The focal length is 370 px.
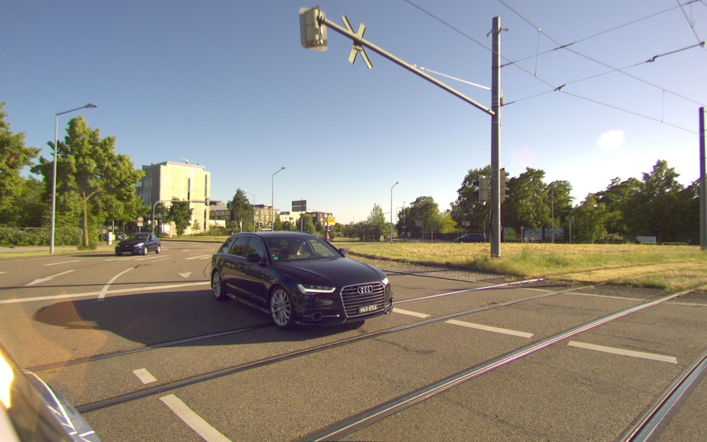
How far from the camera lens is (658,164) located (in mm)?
57638

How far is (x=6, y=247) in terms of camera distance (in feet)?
115

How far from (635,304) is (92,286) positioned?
579 inches

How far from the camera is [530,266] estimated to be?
41.2 feet

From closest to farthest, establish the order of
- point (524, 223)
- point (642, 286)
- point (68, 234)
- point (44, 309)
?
point (44, 309) → point (642, 286) → point (68, 234) → point (524, 223)

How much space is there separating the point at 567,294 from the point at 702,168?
20624 millimetres

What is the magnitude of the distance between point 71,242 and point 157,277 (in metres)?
35.9

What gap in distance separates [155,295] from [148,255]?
17.5 meters

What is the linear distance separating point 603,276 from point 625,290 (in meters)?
3.01

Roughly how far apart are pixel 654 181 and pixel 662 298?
207 ft

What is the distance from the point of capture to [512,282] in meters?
11.0

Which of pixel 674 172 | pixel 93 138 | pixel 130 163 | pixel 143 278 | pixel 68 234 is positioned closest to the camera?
pixel 143 278

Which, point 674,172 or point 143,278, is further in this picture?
point 674,172

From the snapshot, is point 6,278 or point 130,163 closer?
point 6,278

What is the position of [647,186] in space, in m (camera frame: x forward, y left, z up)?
(59.00, -48.01, 5.15)

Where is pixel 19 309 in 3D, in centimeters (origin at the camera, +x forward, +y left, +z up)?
(781, 699, -186)

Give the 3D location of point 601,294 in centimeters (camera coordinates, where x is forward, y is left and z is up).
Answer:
(863, -596, -171)

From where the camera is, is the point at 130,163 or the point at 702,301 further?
the point at 130,163

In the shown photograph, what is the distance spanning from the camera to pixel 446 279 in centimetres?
1143

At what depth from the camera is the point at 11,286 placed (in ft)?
39.0

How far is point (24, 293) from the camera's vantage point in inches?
400

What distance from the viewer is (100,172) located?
29978mm

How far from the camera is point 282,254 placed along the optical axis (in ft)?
25.7
